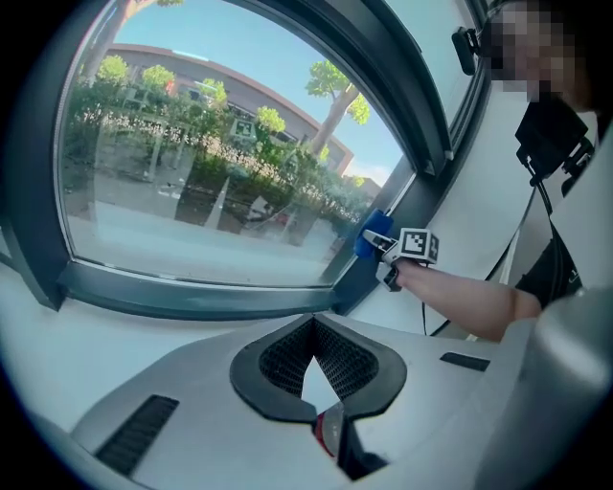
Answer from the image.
Compute the depth of pixel column 374, row 212 in camera coordinates.
38.5 cm.
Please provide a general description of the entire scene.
A wide-angle view from a gripper shows a dark-framed window, beyond which there are plants, trees and a low building under a blue sky. On the right, a person with a blurred face extends an arm, and a device bearing a black-and-white square marker is at the hand. A blue object is held against the edge of the window.
I wonder if pixel column 394, row 300 is further away from the camera than pixel column 251, row 196. Answer yes or no.
Yes.
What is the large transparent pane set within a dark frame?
A window
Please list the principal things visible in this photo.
Window, person, gripper, blue object, trees, plants, building
Pixel column 219, row 283 is how far from the camera?
35.7 cm.
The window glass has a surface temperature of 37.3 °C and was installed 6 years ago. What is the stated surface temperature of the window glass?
37.3 °C
Report the depth value at pixel column 400, row 266.
29.2 cm.
